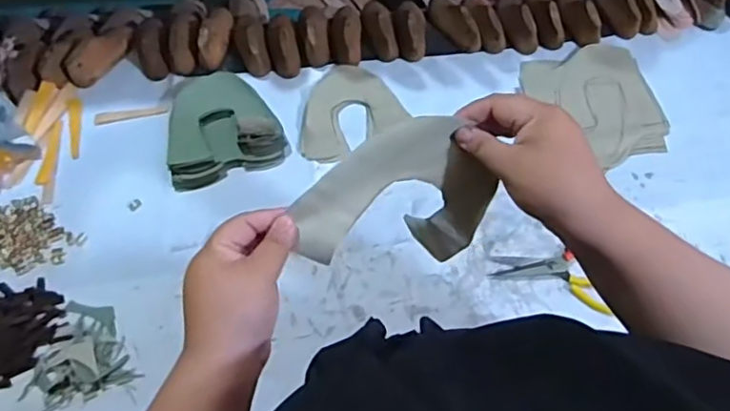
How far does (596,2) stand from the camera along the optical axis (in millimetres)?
1028

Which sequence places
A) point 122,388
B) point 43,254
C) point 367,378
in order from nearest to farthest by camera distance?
point 367,378
point 122,388
point 43,254

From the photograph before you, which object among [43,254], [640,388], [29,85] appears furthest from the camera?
[29,85]

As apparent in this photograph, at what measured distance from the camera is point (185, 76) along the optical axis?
40.10 inches

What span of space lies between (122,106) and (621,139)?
0.81 m

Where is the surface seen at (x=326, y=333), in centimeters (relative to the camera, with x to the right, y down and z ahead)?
(-4.8, 16.4, 77.4)

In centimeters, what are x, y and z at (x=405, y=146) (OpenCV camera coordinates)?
(3.2, -4.6, 46.3)

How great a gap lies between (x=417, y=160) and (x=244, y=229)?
144 millimetres

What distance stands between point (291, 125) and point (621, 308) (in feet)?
2.06

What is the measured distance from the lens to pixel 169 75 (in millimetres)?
1019

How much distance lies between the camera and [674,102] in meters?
0.94

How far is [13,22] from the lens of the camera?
1.17 metres

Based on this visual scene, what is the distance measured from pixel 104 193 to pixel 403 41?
0.53 m

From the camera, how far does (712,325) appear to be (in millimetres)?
397

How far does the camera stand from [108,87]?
3.346ft

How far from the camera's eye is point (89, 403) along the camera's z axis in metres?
0.74

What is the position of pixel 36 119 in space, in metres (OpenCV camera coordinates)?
(-0.513, -0.135, 0.967)

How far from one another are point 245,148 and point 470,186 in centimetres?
49.9

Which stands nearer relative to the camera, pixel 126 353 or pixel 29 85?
pixel 126 353

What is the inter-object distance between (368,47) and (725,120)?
1.966 feet

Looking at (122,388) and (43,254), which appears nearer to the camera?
(122,388)

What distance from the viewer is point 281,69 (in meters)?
1.01

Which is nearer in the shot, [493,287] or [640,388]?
[640,388]
